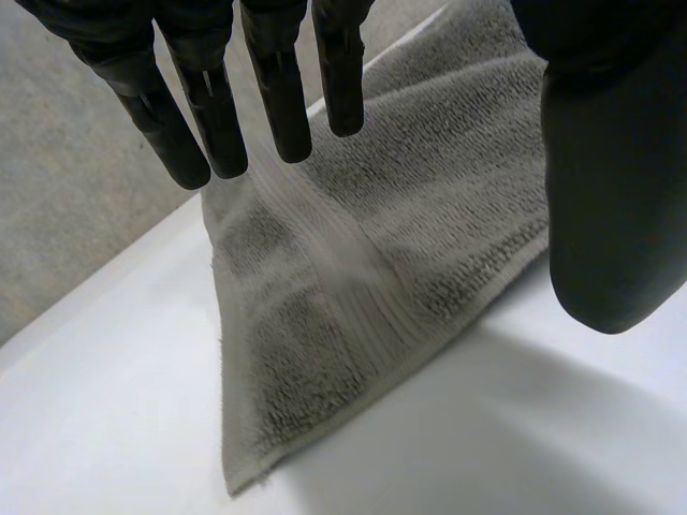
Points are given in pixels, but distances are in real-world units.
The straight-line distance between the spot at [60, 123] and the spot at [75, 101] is 3.6 cm.
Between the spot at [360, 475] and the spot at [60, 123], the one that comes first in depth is the spot at [360, 475].
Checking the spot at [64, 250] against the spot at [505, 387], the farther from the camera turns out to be the spot at [64, 250].
